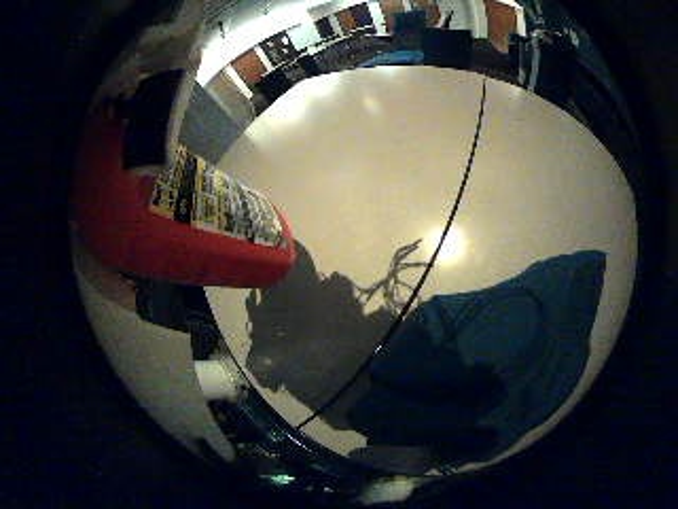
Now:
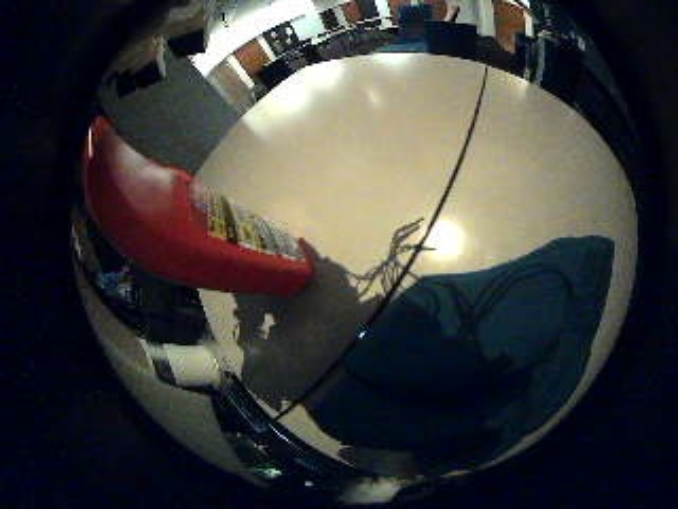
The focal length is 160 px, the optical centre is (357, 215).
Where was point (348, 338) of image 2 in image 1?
[364, 354]
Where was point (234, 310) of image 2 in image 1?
[246, 324]
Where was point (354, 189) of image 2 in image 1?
[360, 206]
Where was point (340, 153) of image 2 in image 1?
[344, 170]
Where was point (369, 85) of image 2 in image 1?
[369, 99]
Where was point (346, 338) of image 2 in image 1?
[361, 353]
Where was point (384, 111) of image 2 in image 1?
[385, 126]
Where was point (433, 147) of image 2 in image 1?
[434, 161]
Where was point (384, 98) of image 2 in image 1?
[384, 112]
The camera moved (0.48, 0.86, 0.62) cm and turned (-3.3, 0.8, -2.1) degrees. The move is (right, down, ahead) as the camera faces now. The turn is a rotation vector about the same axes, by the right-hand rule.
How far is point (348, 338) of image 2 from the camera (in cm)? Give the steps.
Match in image 1: (364, 354)
Lens distortion: too large to triangulate
Depth by eye ≈ 12.1 cm
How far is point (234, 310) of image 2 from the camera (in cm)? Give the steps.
Match in image 1: (246, 324)
Lens distortion: too large to triangulate
Depth by eye ≈ 17.1 cm
